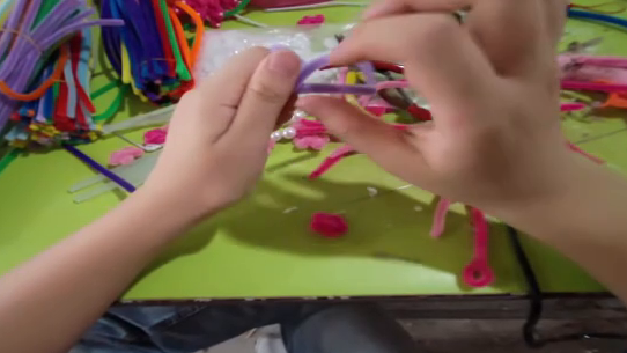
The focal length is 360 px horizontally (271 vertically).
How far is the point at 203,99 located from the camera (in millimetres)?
168

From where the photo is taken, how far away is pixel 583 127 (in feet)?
1.083

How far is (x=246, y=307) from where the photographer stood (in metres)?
0.417

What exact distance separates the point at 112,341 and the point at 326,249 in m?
0.320

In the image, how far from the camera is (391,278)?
23.5cm

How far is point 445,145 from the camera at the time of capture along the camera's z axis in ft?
0.516

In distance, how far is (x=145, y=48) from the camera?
312 millimetres

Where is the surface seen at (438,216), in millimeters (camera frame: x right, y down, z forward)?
(80, 37, 261)

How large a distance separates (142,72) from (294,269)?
0.793ft

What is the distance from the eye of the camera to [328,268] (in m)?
0.237

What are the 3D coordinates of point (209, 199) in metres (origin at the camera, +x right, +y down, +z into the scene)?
(-0.053, 0.016, 0.176)

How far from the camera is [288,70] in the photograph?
0.564 feet

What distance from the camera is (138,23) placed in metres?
0.332

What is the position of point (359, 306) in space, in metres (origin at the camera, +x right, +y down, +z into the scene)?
(0.056, 0.224, 0.469)

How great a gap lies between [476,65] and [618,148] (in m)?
0.250
